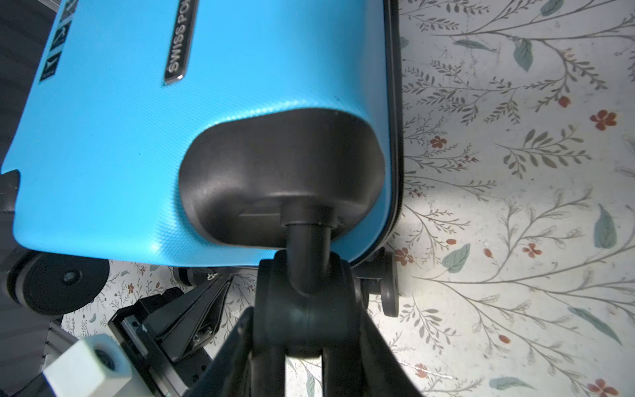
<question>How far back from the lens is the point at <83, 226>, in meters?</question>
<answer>0.110</answer>
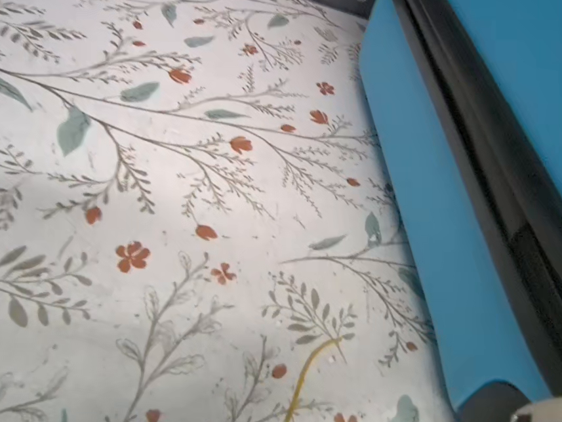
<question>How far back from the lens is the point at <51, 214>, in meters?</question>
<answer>0.237</answer>
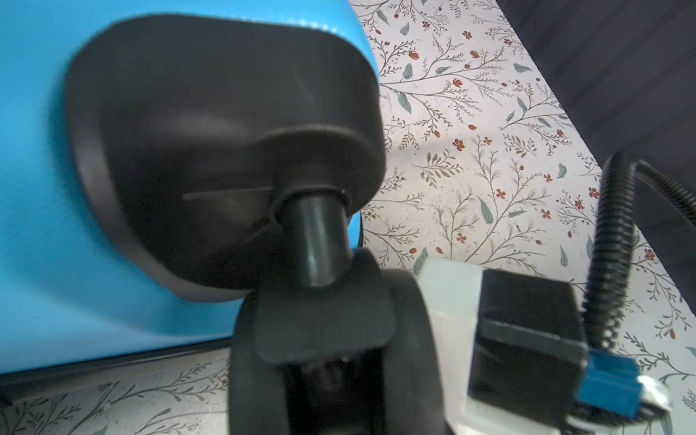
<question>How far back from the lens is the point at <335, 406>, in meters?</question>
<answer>0.066</answer>
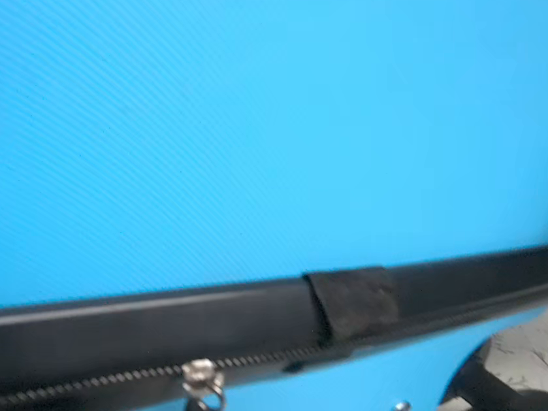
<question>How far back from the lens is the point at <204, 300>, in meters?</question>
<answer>0.093</answer>
